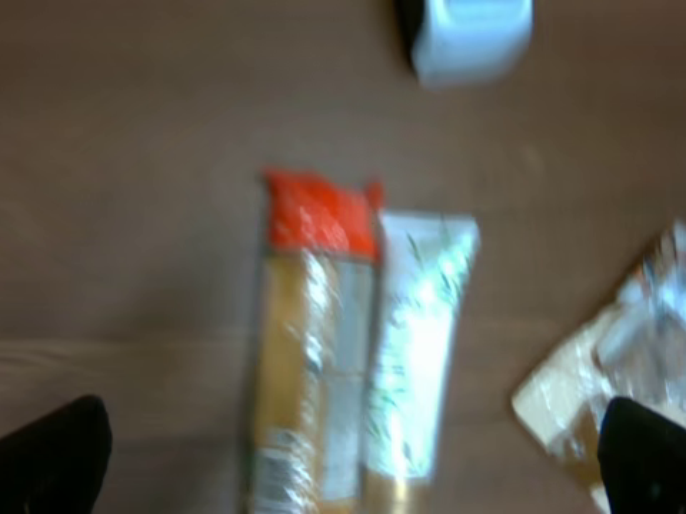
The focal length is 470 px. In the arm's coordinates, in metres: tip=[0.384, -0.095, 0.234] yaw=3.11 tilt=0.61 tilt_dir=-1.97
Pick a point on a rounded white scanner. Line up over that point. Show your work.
Rounded white scanner: at (465, 34)
Going straight down, the gripper lands at: (262, 342)
Offset right in the picture ≈ 0.145 m
Offset up in the picture ≈ 0.234 m
Picture right, in the arm's axes = (cos(yaw), sin(yaw)) = (cos(3.11), sin(3.11)) = (-1.000, 0.032)
Picture up, in the arm's axes = (-sin(yaw), cos(yaw)) = (-0.032, -1.000)
Move = offset right · picture right + offset up · picture up = 0.145 · (-1.000, 0.032) + 0.234 · (-0.032, -1.000) = (-0.152, -0.229) m
New position = tip + move = (0.384, -0.095) + (-0.152, -0.229) = (0.232, -0.324) m
Length of the move = √((-0.152)² + (-0.229)²) = 0.275 m
Already lined up (within 0.02 m)? 0.275 ≥ 0.02, so no
